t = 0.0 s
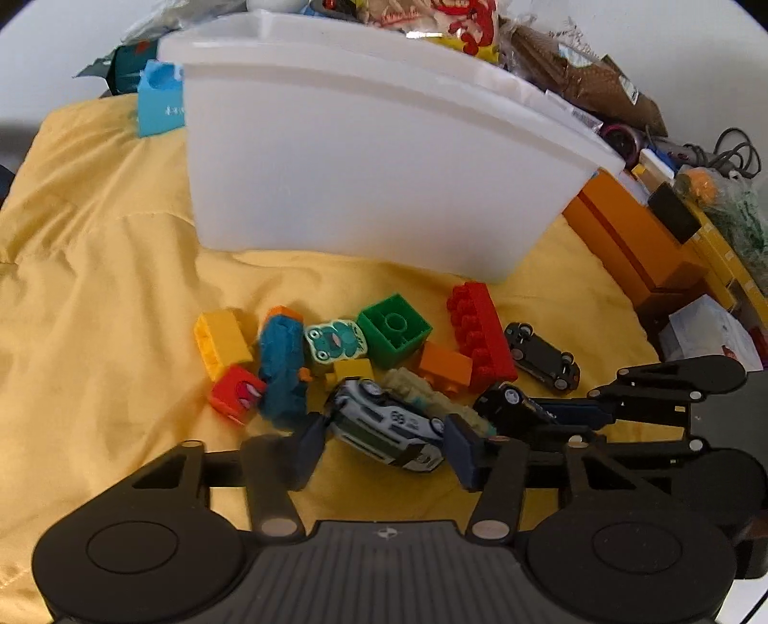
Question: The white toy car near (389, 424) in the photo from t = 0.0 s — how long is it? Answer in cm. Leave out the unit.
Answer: 5.8

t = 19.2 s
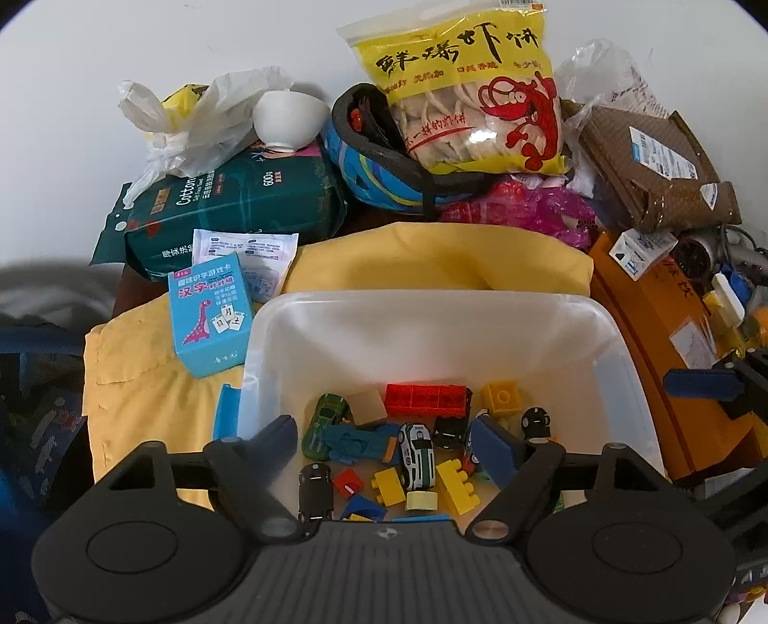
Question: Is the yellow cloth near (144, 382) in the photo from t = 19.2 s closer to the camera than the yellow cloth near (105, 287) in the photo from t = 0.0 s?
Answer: No.

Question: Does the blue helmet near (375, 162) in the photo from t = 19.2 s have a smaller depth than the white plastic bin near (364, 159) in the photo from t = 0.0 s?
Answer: No.

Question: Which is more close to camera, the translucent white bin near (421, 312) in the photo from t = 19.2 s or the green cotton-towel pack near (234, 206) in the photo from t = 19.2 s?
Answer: translucent white bin

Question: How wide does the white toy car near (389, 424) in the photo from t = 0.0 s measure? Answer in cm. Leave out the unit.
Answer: 2.9

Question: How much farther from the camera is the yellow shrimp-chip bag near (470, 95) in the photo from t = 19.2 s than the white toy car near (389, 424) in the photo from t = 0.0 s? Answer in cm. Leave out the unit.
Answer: 19.6

